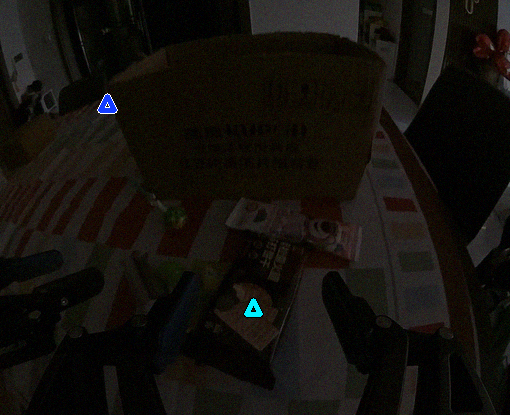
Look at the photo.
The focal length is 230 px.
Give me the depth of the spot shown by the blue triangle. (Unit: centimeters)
about 60.7 cm

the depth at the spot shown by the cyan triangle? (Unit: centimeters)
about 14.7 cm

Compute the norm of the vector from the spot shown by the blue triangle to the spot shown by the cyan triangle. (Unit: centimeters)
about 79.2 cm

